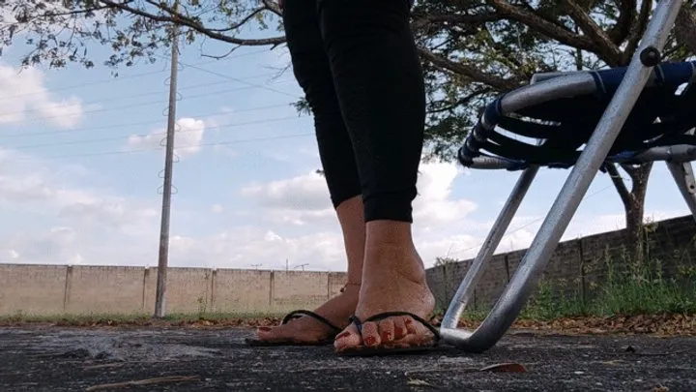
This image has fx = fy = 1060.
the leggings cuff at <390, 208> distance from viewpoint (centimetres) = 177.0
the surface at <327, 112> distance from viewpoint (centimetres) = 208.7
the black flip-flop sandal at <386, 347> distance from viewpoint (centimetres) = 172.9
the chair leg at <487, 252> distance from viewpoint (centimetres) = 226.6
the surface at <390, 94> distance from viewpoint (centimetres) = 178.4
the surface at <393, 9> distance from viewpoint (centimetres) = 183.6
